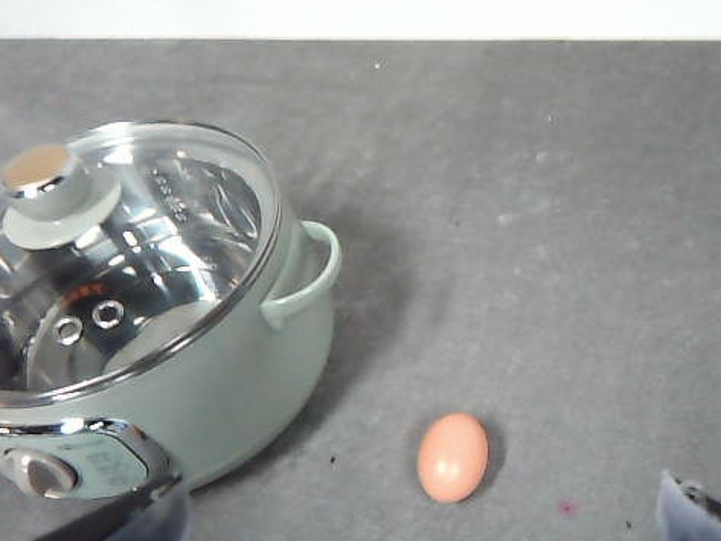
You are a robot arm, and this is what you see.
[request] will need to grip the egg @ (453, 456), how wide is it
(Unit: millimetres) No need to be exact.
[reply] 43 mm
